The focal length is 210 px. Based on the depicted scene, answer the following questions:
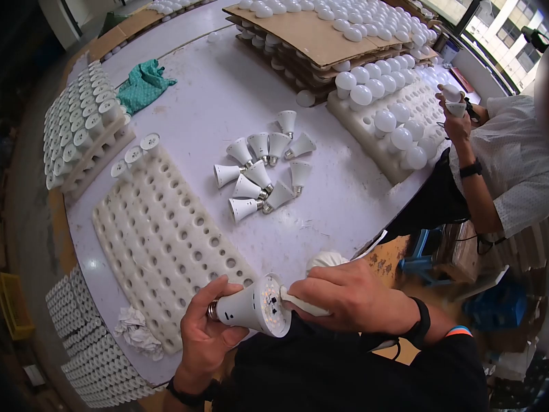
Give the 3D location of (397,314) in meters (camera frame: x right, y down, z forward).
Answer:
(0.130, 0.115, 0.175)

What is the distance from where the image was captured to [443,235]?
986 millimetres

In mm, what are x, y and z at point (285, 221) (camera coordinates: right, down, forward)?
(30, 43, 579)

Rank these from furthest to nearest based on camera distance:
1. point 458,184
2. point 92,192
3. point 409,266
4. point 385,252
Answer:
1. point 385,252
2. point 409,266
3. point 92,192
4. point 458,184

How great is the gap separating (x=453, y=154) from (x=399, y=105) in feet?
0.81

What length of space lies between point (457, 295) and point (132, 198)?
83.89 inches

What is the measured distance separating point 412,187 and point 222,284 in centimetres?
69.5

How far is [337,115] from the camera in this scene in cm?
64.6

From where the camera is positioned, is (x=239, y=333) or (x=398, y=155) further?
(x=398, y=155)

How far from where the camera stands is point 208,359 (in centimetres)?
17.8

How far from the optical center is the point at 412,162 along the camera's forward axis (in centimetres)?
48.3

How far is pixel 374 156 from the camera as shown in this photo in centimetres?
59.8

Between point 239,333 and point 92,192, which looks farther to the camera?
point 92,192

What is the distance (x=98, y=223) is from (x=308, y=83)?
0.85m

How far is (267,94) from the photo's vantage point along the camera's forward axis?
0.69 meters

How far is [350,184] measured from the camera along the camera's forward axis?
0.61m

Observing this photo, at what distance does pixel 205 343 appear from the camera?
0.610 feet

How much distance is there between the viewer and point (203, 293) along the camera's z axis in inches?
7.55

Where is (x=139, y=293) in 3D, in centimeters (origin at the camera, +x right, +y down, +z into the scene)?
(-39.1, 25.3, 48.1)

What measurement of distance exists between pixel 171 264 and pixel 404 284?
149.1 centimetres

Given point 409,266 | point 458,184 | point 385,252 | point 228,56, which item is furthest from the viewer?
point 385,252

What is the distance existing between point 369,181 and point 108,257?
2.866 feet
